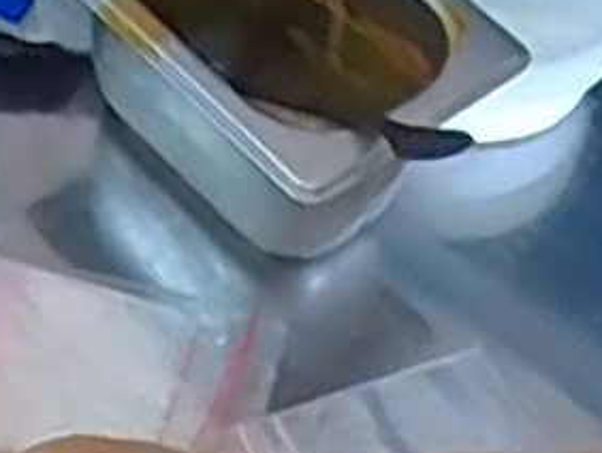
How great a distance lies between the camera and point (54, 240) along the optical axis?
0.687 meters

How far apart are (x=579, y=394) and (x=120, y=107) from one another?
0.470m

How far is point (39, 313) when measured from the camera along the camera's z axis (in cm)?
53.2

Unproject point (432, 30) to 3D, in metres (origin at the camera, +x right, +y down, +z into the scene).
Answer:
(0.048, -0.072, 0.530)

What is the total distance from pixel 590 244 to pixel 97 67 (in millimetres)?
360

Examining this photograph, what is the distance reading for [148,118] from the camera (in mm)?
579

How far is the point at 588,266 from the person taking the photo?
852 mm

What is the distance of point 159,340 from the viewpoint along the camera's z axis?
1.773 feet

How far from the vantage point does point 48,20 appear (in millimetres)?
596

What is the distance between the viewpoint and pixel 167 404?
0.525 meters

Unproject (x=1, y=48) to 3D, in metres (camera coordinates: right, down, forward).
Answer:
(-0.130, -0.077, 0.618)

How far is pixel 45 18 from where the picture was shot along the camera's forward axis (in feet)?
1.960

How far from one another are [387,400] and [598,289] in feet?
1.176

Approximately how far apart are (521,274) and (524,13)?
297mm

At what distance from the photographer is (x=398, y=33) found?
545 millimetres

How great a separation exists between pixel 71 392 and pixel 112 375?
1.7cm

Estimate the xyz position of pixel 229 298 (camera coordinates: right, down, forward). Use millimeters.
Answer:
(-30, 30, 598)

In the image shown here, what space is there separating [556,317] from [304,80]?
0.369m
